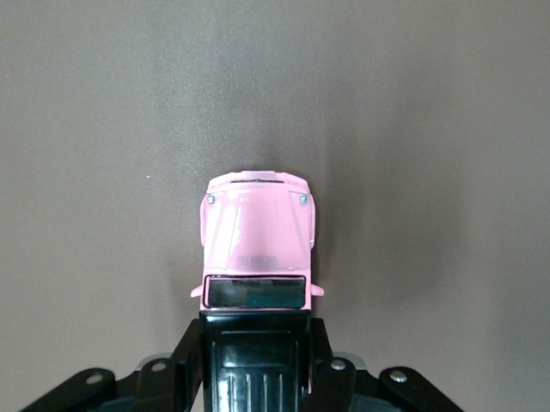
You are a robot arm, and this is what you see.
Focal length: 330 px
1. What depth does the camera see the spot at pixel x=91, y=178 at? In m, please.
Approx. 0.166m.
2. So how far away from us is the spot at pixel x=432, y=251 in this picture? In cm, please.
Approx. 17.1cm.
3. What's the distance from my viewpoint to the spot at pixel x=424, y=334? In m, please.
Approx. 0.179m.
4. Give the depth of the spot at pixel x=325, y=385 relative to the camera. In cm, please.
Approx. 10.0cm.
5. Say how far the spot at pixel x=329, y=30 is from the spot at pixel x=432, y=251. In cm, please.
Approx. 12.0cm.
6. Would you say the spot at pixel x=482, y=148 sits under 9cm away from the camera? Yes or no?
No.
